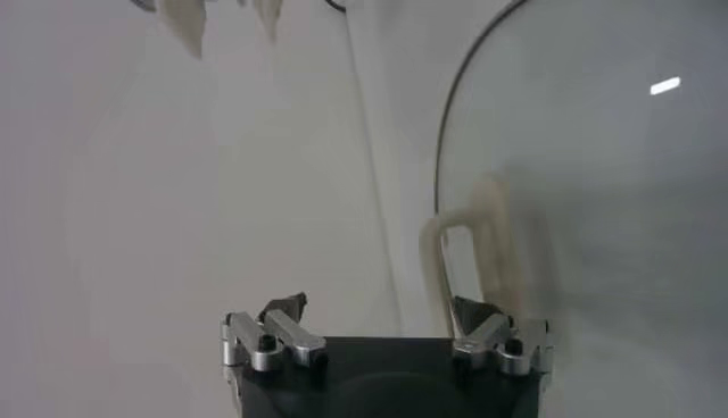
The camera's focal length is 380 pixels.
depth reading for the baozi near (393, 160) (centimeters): not in view
cover pixel: (592, 193)
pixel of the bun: bun not found
